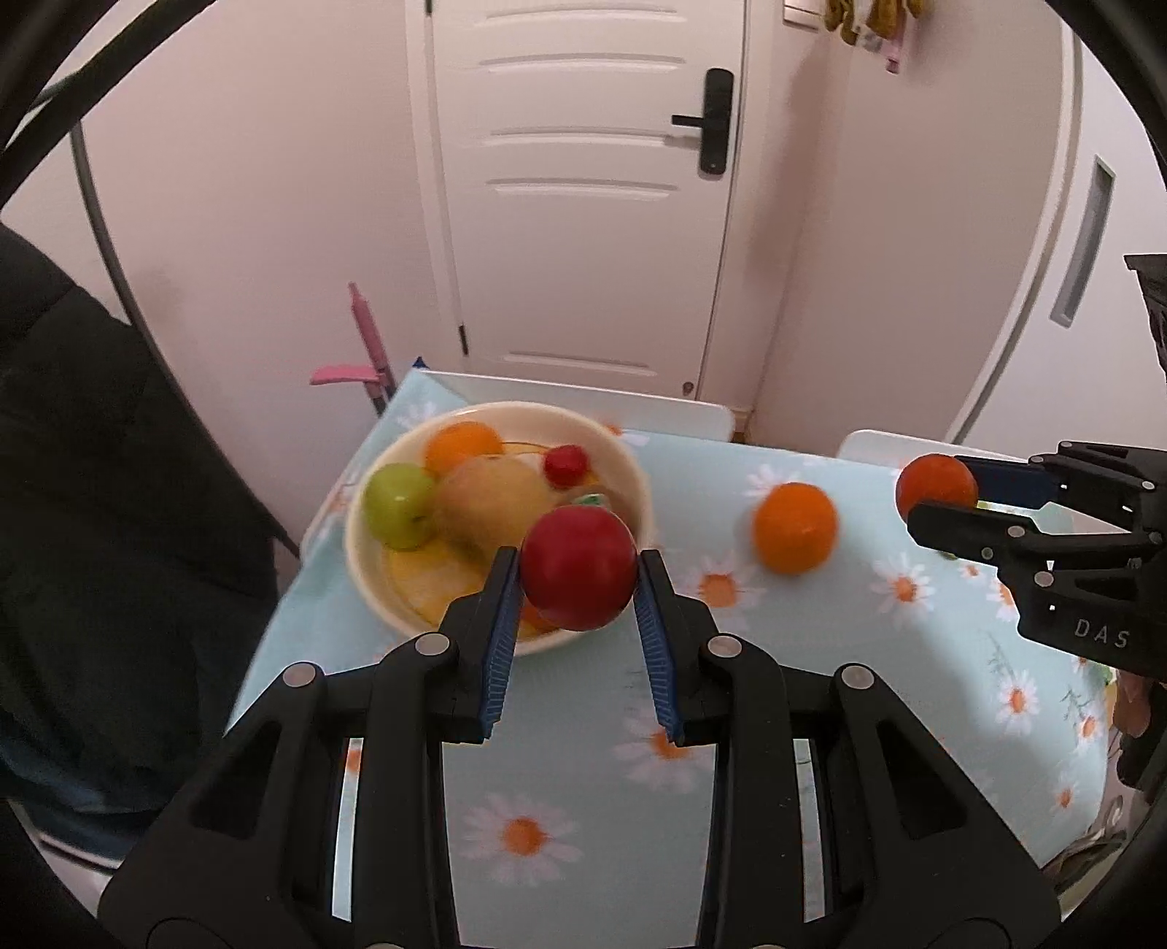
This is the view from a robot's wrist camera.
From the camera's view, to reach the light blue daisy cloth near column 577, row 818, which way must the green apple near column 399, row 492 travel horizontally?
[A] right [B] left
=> A
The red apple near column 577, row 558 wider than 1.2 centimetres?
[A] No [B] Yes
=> B
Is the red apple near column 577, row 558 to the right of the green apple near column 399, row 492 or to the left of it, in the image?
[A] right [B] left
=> A
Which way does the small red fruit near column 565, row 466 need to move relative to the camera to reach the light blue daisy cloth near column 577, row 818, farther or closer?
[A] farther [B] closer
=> B
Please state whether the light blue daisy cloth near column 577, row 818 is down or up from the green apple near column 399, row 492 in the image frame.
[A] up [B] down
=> B
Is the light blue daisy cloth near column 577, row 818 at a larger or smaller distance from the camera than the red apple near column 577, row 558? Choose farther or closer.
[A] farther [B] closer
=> A
